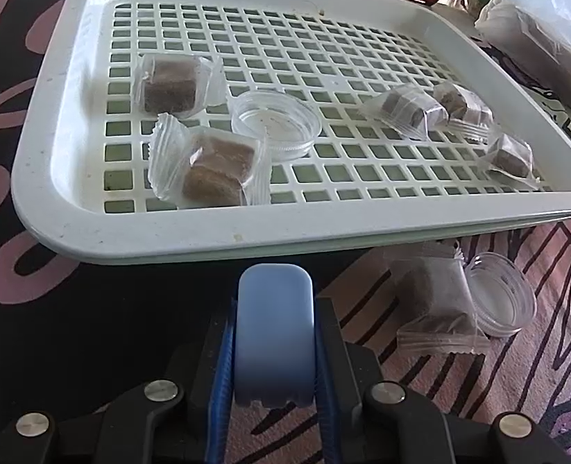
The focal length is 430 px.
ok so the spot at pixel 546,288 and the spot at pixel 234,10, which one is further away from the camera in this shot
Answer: spot at pixel 234,10
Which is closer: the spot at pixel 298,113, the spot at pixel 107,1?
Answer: spot at pixel 298,113
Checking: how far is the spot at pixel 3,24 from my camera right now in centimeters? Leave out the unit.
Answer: 22.2
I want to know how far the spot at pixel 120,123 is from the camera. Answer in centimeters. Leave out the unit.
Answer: 17.5
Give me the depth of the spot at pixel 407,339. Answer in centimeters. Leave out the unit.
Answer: 14.8
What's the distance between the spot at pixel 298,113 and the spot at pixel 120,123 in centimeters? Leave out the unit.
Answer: 8.7
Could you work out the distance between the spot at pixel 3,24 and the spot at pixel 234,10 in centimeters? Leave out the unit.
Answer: 17.1
